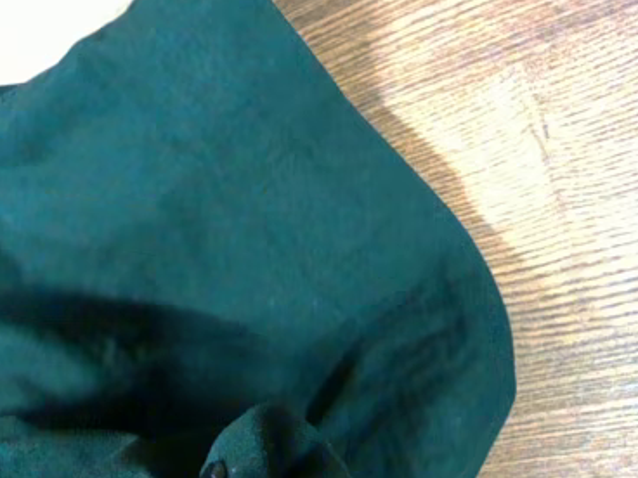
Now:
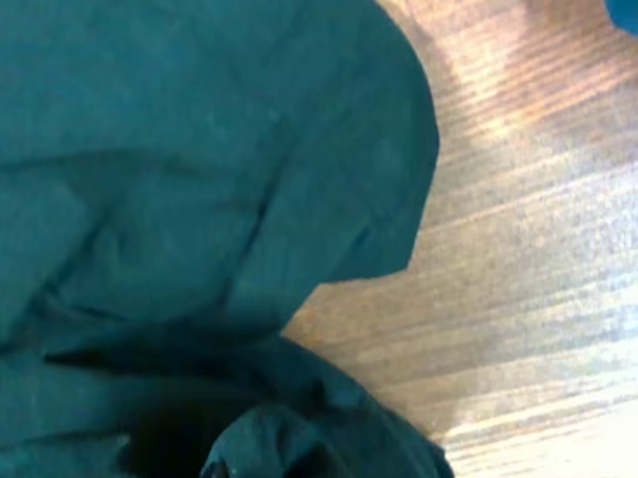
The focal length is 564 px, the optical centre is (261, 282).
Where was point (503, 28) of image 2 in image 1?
out of view
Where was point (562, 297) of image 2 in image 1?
out of view
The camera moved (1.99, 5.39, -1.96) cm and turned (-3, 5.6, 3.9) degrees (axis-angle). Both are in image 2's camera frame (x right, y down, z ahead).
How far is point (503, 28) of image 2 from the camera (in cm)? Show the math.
Match in image 1: out of view, so can't triangulate
Depth ≈ 21.9 cm
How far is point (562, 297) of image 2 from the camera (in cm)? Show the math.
Match in image 1: out of view, so can't triangulate
Depth ≈ 23.8 cm
